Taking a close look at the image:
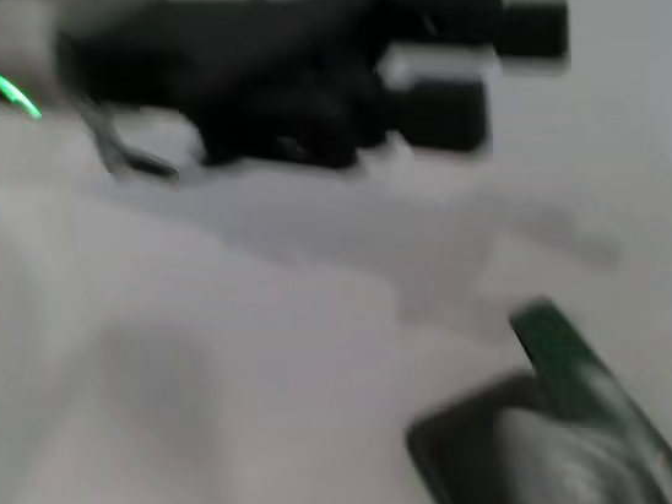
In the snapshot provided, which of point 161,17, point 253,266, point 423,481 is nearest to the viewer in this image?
point 161,17

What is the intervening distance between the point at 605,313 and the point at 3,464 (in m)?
0.279

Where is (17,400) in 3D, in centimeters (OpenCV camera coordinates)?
(-15.0, 7.0, 35.5)

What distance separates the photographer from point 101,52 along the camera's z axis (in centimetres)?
23.3

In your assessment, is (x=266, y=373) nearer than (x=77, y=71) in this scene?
No

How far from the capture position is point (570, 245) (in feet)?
1.186

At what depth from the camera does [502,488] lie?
293mm

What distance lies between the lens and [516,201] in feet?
1.257

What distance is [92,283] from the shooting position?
1.279 feet

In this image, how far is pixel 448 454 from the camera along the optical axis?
306 mm

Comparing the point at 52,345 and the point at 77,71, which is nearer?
the point at 77,71

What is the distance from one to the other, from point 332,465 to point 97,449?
107 mm

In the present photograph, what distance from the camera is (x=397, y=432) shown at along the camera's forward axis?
0.321 meters

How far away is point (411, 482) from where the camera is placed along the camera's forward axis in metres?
0.308

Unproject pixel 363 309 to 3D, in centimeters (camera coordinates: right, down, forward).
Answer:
(1.3, 2.8, 36.0)

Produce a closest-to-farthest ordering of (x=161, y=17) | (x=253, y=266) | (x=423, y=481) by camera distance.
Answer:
(x=161, y=17), (x=423, y=481), (x=253, y=266)

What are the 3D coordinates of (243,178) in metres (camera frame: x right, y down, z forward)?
(-0.052, -0.042, 0.421)

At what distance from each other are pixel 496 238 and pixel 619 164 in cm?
7.9

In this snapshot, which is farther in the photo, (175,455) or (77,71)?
(175,455)

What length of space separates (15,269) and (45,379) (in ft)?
0.242

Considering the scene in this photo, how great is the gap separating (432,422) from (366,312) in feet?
0.216

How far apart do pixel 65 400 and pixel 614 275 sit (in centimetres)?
26.3

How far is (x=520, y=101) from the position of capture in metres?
0.426
